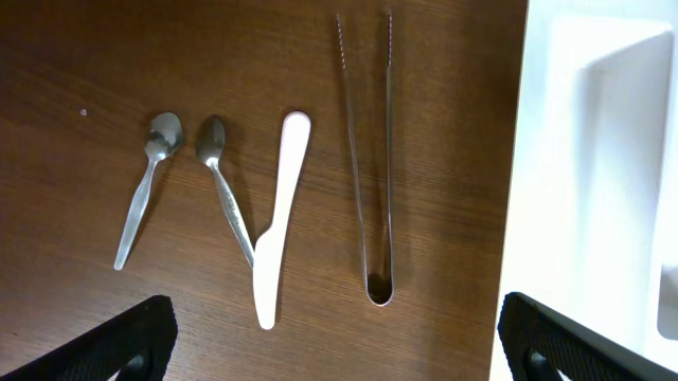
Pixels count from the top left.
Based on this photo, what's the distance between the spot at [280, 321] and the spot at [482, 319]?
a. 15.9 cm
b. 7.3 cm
a.
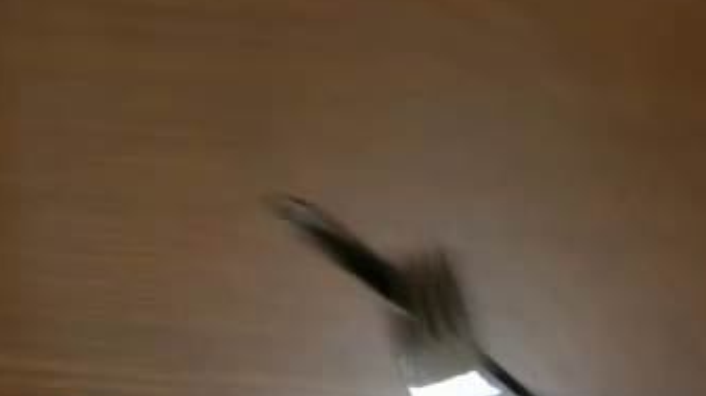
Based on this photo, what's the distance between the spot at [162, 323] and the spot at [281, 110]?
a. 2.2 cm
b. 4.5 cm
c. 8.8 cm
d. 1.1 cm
c.
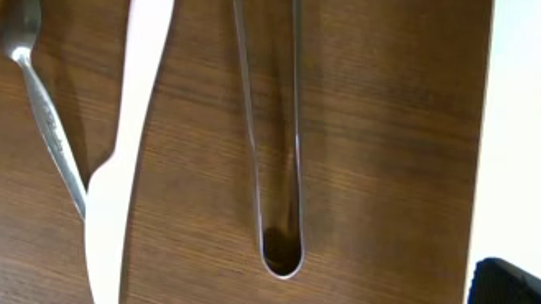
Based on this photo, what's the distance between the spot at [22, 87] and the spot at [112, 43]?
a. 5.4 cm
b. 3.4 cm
a.
